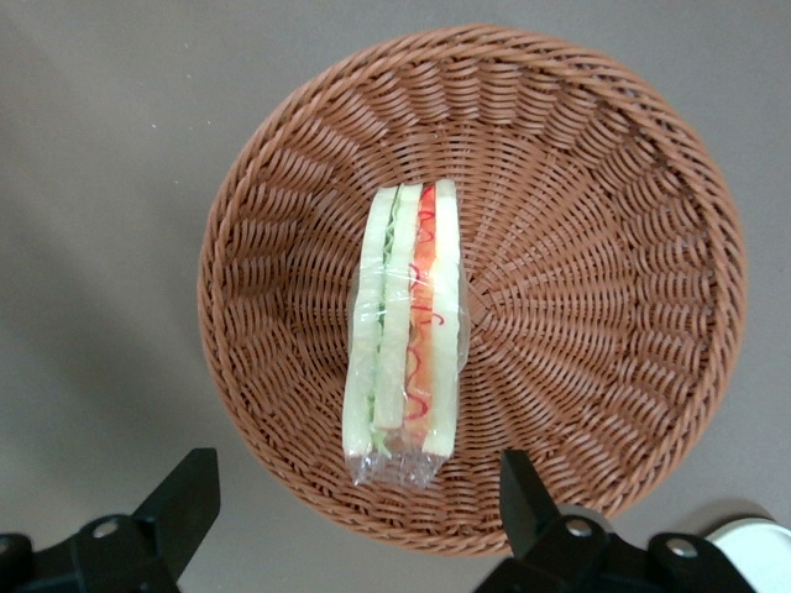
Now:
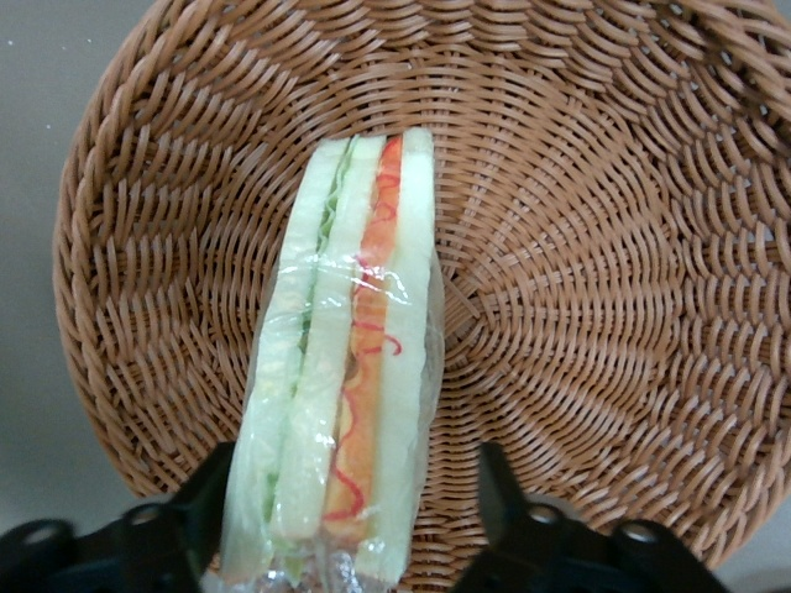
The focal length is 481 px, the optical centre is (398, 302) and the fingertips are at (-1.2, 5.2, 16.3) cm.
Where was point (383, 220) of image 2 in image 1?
[426, 241]
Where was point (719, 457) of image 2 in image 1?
[664, 401]
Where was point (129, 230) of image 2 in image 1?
[246, 253]
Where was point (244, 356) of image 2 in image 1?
[317, 343]
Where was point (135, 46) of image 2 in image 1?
[263, 133]
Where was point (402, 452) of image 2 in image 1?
[449, 380]
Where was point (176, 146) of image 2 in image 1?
[279, 195]
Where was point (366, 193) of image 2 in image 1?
[413, 223]
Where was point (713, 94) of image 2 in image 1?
[638, 153]
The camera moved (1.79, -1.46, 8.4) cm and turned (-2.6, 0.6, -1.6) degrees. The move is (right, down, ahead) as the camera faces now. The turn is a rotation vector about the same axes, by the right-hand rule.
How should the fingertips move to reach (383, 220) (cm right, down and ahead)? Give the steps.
In image 1: (426, 241)
Lens distortion: small
Corrected for the turn = (426, 241) rotated by (2.6, -0.6, 1.6) degrees = (423, 219)
Shift in x = 423 - 383 = 40 px
Pixels from centre = 423 - 398 = 25 px
Depth = (focal length * move right - pixels from centre * move ahead) / shift = (481 * 1.79 - 25 * 8.4) / 40 = (860.99 - 210) / 40 = 650.99 / 40 = 16.3 cm
Right of the camera = (x - centre x) * depth / focal length = (383 - 398) * 16.3 / 481 = -0.5 cm
Down from the camera = (y - centre y) * depth / focal length = (220 - 302) * 16.3 / 481 = -2.8 cm
Offset = (right, down, depth) - fingertips = (-0.5, -2.8, 16.3) - (-1.2, 5.2, 16.3) = (0.7, -8.0, 0.0) cm
Would closing now pinch that exact spot? no
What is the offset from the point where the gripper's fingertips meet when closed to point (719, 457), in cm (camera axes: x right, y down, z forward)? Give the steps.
In image 1: (664, 401)
Lens distortion: small
Corrected for the turn = (664, 401) rotated by (2.6, -0.6, 1.6) degrees = (653, 385)
Shift in y = 385 - 457 = -72 px
Pixels from centre = 385 - 302 = 83 px
Depth = (focal length * move down - pixels from centre * move ahead) / shift = (481 * (-1.46) - 83 * 8.4) / (-72) = (-702.26 - 697.2) / (-72) = -1399.46 / (-72) = 19.4 cm
Right of the camera ~ 13.1 cm
Down from the camera ~ 6.3 cm
Offset = (right, down, depth) - fingertips = (13.1, 6.3, 19.4) - (-1.2, 5.2, 16.3) = (14.3, 1.1, 3.1) cm
Would closing now pinch that exact spot? no
